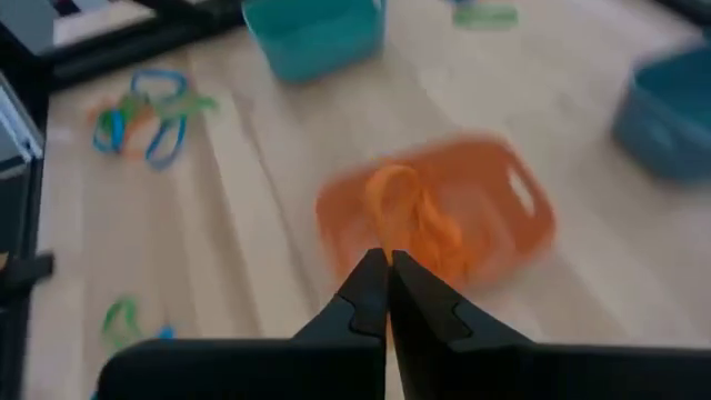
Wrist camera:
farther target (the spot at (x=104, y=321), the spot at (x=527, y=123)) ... The spot at (x=527, y=123)
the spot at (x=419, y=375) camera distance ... 7.8 centimetres
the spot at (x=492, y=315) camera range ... 26.4 centimetres
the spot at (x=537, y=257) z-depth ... 28.3 centimetres
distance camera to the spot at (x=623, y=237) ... 28.3 centimetres
